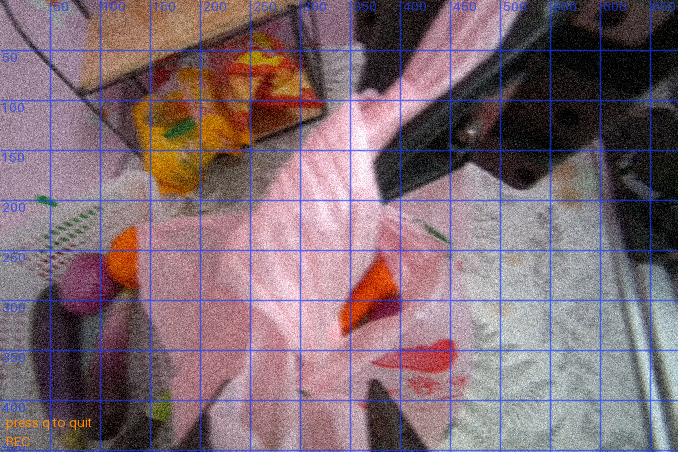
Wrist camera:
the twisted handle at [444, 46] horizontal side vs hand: right
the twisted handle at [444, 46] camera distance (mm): 65
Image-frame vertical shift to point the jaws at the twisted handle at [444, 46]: up
